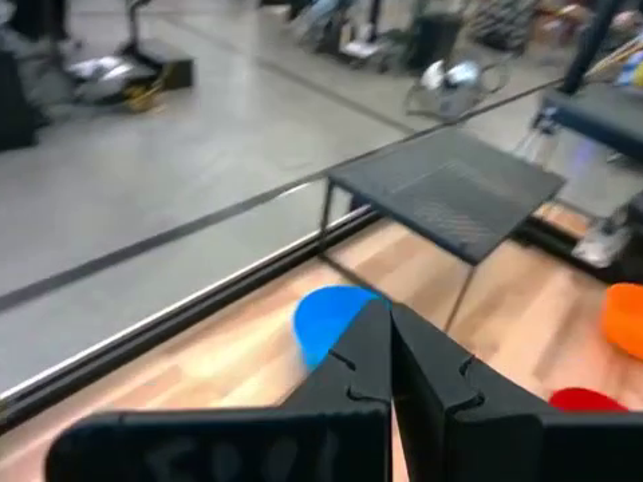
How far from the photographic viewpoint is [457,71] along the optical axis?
3.498 m

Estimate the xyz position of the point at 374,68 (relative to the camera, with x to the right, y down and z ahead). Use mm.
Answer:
(463, -1493, 3741)

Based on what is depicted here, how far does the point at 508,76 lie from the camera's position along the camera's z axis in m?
3.802

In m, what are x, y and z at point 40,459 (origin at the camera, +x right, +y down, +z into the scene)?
(-0.223, 0.174, 0.358)

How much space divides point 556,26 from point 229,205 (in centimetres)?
379.1

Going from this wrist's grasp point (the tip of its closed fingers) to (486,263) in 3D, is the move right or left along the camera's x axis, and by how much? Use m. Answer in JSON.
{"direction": "right", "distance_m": 0.204}

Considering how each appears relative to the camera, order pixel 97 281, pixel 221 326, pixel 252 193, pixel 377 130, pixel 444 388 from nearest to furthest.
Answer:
pixel 444 388 < pixel 221 326 < pixel 97 281 < pixel 252 193 < pixel 377 130

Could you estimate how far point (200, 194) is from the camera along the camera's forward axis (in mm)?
2073

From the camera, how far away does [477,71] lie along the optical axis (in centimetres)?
358.6

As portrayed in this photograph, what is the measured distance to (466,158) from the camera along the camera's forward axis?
614 mm

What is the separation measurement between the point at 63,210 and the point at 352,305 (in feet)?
6.014

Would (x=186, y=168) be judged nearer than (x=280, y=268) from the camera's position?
No

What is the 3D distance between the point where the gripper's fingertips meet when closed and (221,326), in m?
0.383

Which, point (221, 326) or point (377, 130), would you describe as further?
point (377, 130)

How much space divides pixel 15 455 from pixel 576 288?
656mm

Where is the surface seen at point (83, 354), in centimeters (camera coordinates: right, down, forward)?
(-22.5, 10.7, 42.5)

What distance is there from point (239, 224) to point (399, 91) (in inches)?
76.64

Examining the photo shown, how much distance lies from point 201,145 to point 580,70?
1.950 meters

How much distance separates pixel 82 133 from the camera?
241.9 cm

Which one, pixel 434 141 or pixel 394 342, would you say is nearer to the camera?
pixel 394 342

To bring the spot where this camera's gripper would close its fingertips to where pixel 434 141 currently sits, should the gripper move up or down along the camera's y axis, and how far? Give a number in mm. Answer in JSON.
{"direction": "up", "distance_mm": 172}

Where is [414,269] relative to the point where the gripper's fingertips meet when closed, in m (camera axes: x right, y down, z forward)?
(0.101, 0.017, 0.438)

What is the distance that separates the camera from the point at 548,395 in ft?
1.380

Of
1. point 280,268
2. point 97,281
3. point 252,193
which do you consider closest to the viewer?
point 280,268

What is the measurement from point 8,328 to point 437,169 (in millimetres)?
1492

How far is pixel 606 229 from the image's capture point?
66.8 centimetres

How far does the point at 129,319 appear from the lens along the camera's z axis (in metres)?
1.497
